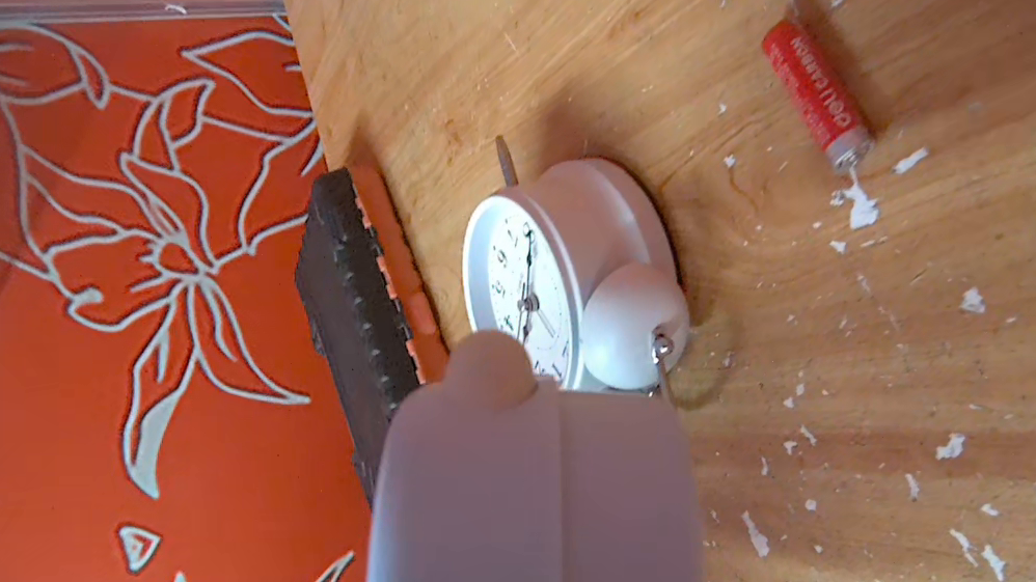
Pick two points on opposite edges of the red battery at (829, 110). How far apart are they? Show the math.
True span ≈ 4.9 cm
Opposite edges: (779, 23), (859, 161)
Span in pixels = √((859 − 779)² + (161 − 23)²) = 160 px
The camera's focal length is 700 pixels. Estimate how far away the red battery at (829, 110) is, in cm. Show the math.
Distance = focal length × true span / span in pixels = 700 × 4.9 / 160 = 21.4 cm
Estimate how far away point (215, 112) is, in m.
0.716
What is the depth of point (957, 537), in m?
0.225
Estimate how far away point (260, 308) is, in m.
0.724
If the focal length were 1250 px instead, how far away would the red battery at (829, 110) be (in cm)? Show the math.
Distance = focal length × true span / span in pixels = 1250 × 4.9 / 160 = 38.3 cm
